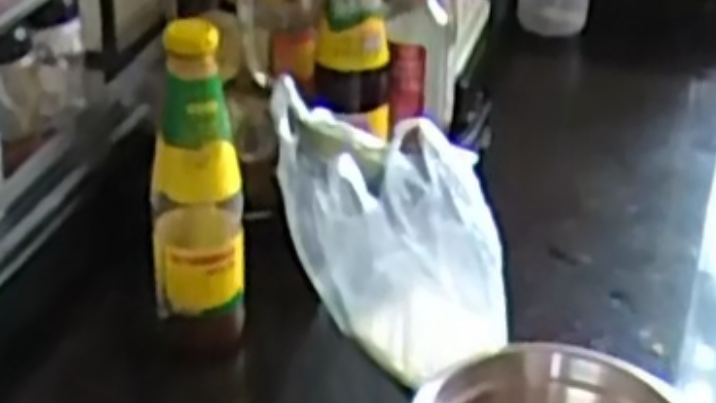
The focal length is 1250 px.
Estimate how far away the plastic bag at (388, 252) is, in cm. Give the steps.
Opposite edges: (276, 80), (504, 345)
Real span: about 27.8 cm
Span in pixels = sqrt((504 - 276)^2 + (345 - 80)^2) = 350 px
Distance = focal length * real span / span in pixels = 1250 * 27.8 / 350 = 99.3 cm
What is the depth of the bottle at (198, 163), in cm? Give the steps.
Opposite edges: (198, 17), (198, 350)
Real span: about 25.7 cm
Span in pixels = 350 - 17 = 333 px
Distance = focal length * real span / span in pixels = 1250 * 25.7 / 333 = 96.5 cm
